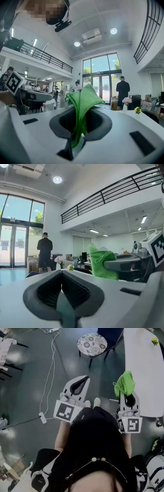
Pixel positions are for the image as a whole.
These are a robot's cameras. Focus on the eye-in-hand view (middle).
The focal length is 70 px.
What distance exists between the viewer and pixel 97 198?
280.6 cm

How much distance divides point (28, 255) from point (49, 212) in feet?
10.038

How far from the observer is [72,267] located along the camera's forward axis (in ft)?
3.413

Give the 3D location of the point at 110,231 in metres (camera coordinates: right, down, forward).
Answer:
(2.408, -1.170, 5.626)

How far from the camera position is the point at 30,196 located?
100.63 inches

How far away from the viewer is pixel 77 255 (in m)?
5.647

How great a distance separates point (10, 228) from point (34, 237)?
4.848ft

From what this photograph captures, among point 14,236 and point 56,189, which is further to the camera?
point 56,189

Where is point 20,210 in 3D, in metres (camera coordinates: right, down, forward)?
(-3.362, -2.008, 2.356)

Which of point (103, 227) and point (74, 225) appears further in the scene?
point (103, 227)

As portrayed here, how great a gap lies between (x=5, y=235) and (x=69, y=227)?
360.0 centimetres

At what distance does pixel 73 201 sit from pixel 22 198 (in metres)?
3.367

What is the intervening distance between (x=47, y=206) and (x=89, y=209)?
9.063 ft

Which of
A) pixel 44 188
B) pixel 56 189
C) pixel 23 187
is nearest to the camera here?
pixel 23 187

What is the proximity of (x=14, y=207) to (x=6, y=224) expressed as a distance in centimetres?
113.5

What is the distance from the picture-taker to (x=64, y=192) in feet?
12.684

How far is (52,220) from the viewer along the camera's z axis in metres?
3.809

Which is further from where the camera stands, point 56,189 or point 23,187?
point 56,189

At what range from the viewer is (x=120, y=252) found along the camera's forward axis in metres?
6.516

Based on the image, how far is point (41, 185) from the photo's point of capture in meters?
2.677

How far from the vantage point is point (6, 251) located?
190.3cm

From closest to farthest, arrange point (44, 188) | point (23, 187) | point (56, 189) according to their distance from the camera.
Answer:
1. point (23, 187)
2. point (44, 188)
3. point (56, 189)

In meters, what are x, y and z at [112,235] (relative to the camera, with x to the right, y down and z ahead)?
(3.122, -0.993, 6.946)
